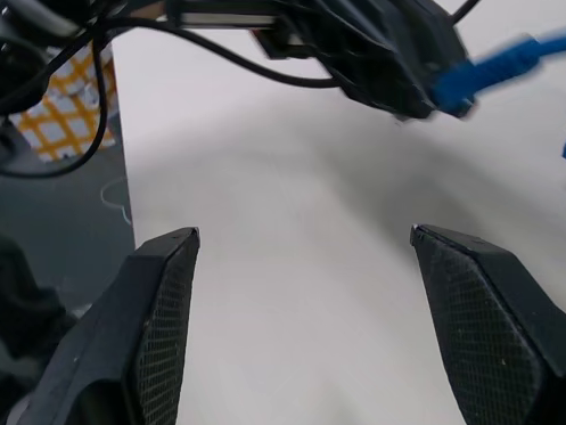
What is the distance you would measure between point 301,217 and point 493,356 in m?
0.205

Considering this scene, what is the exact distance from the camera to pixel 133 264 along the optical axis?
7.3 centimetres

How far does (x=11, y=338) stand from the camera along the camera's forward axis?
36.26 inches

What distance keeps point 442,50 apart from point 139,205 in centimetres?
24.1

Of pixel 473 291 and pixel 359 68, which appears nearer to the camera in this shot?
pixel 473 291

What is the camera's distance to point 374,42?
0.430 ft

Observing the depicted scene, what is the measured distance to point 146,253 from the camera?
78 millimetres

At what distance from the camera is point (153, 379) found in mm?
64

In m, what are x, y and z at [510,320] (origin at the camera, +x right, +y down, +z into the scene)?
(0.032, 0.015, 0.065)

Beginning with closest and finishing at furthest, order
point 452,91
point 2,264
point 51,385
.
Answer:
point 51,385
point 452,91
point 2,264

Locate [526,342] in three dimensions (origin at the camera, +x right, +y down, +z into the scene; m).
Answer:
(0.033, 0.018, 0.062)

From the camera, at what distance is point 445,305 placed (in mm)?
87

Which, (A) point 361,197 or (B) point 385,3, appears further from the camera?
(A) point 361,197

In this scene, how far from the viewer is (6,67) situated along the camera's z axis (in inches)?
9.50

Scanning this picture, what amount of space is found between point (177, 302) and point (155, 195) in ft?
0.831

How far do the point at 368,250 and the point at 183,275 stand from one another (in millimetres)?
172

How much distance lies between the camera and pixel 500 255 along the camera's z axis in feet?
0.254

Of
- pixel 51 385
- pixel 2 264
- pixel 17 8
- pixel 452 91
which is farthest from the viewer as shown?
pixel 2 264

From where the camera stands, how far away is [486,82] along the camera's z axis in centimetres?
10.7

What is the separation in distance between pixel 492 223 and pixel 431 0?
0.137 meters

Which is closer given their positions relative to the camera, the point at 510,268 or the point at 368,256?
the point at 510,268

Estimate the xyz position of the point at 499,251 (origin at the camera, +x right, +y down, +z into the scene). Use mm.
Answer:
(38, 7, 80)
